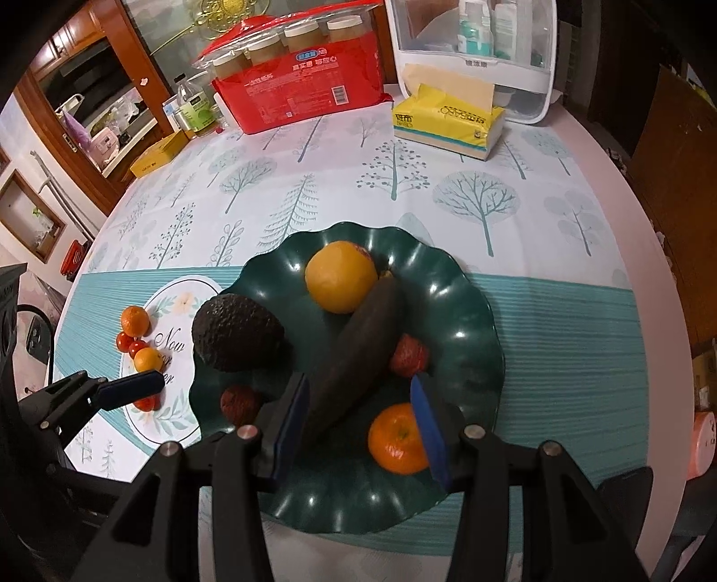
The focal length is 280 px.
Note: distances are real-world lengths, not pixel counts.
Straight-line distance, pixel <328, 432> to pixel <298, 314>: 10.0 centimetres.
Taking depth into account, pixel <454, 150> and pixel <366, 522> are 38.9 centimetres apart.
From the viewpoint of this photo, pixel <439, 116> is 26.4 centimetres away.
The camera sees pixel <366, 522> at a depth of 13.2 centimetres.
Of pixel <298, 314> and pixel <328, 432>, the shallower in depth is pixel <328, 432>.
Along the camera's viewing axis, pixel <256, 193> is 33.0 centimetres out.
From the look of it, pixel <520, 107> is 29.5 centimetres from the camera.
